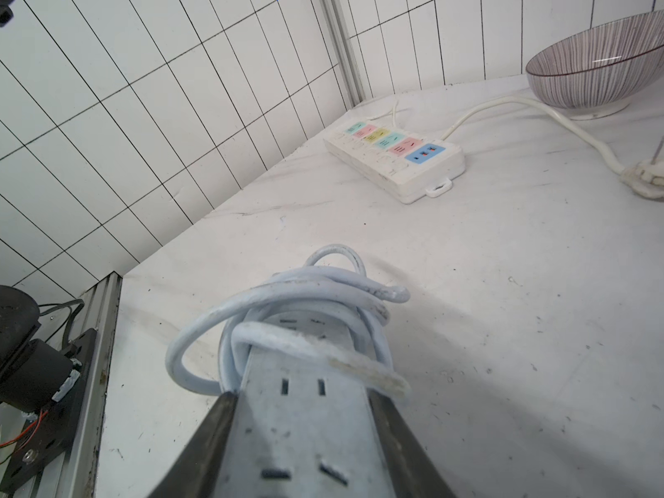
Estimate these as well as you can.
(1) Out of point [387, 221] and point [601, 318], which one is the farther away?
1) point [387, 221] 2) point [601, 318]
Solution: 1
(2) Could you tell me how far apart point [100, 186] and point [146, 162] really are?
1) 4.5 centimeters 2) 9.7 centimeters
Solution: 2
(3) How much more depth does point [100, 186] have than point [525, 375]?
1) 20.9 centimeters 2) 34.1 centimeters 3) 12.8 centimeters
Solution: 2
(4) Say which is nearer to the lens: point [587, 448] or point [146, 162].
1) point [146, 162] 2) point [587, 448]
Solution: 2
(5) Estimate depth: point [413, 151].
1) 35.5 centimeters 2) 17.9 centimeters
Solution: 1
